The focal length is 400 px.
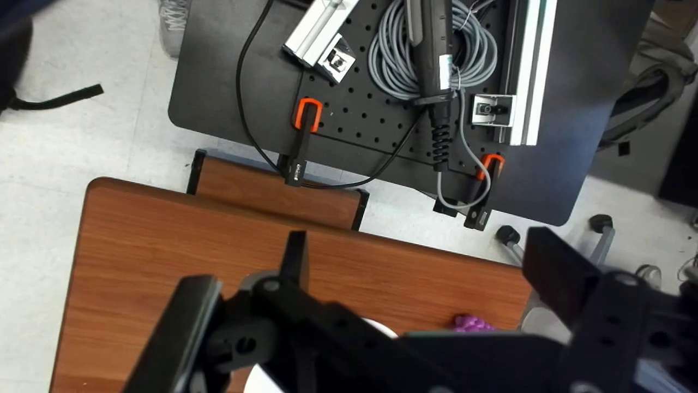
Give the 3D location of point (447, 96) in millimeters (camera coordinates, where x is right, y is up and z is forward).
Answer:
(121, 125, 493)

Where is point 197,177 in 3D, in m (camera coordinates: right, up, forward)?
(-0.482, 0.064, 1.265)

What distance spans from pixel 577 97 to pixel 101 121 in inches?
50.33

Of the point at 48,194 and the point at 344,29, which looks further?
the point at 48,194

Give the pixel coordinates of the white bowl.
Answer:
(260, 380)

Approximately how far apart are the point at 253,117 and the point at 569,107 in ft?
1.480

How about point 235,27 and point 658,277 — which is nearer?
point 235,27

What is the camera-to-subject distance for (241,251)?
1.636ft

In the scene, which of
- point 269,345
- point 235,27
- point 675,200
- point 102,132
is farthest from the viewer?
point 675,200

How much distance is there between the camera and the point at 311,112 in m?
0.501

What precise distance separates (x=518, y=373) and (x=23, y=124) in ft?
5.000

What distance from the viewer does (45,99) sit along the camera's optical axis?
46.94 inches

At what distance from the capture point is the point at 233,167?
1225 mm

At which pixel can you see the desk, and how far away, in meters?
(163,250), 0.479 meters

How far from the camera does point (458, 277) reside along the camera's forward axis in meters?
0.560

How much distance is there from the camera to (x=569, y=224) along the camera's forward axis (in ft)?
5.250

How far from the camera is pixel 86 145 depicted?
4.074 ft

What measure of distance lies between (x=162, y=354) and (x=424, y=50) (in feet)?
1.532

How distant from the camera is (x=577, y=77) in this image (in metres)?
0.577
